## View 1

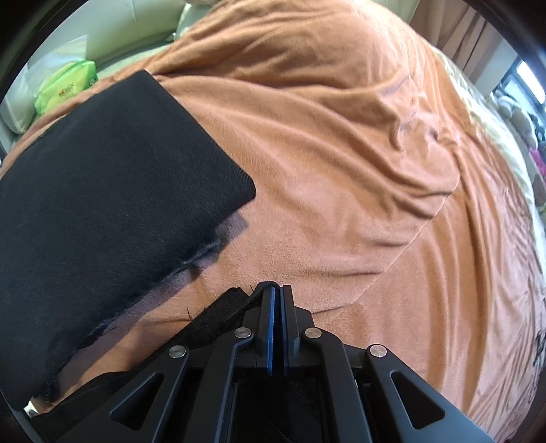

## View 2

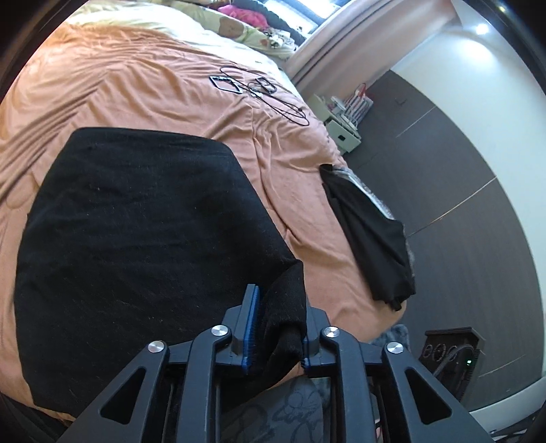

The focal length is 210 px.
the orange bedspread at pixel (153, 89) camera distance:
29.7cm
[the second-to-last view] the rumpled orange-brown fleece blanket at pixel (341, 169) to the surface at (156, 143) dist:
14.9cm
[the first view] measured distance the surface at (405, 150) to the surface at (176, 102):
24.6cm
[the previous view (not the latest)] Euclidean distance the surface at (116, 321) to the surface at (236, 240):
10.3cm
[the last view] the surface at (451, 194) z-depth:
100.3cm
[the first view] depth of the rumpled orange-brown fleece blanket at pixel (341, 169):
17.6cm
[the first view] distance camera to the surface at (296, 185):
16.2cm
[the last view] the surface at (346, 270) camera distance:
42.6cm
